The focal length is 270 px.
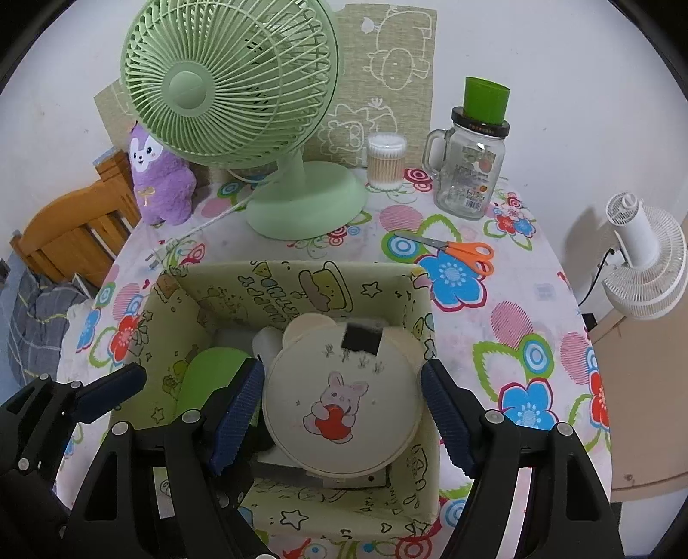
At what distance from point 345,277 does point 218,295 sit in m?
0.10

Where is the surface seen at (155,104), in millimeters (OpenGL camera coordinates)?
(-159, 162, -138)

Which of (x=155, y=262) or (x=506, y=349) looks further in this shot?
(x=155, y=262)

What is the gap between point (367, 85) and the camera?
0.30 m

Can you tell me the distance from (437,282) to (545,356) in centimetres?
14.7

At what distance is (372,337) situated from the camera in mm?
122

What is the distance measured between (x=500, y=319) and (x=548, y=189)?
0.41m

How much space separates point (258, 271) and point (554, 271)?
0.35m

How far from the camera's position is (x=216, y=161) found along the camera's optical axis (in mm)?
211

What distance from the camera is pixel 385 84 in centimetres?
29.7

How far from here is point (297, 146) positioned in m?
0.21

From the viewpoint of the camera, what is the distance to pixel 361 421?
4.42 inches

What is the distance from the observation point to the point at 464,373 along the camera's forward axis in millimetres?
213

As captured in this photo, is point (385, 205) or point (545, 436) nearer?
point (545, 436)

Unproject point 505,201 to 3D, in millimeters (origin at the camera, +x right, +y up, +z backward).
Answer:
(264, 150, -349)

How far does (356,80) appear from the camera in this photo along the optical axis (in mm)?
294

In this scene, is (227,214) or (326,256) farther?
(227,214)

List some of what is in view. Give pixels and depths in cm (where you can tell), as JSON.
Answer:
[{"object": "white fan", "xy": [645, 262]}, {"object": "green desk fan", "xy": [232, 95], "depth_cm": 13.8}, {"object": "cream cartoon-print storage box", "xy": [300, 283], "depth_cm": 17.6}, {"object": "green rounded case", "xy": [207, 374], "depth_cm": 18.4}]
